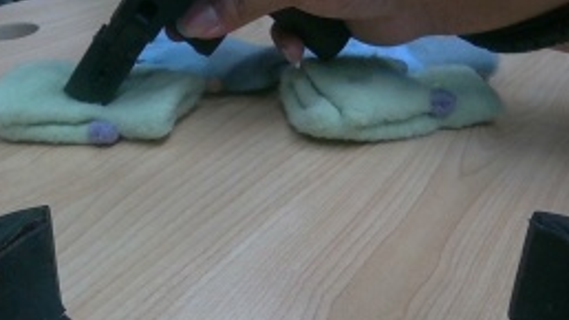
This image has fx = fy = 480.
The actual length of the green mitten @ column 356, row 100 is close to 12 cm.
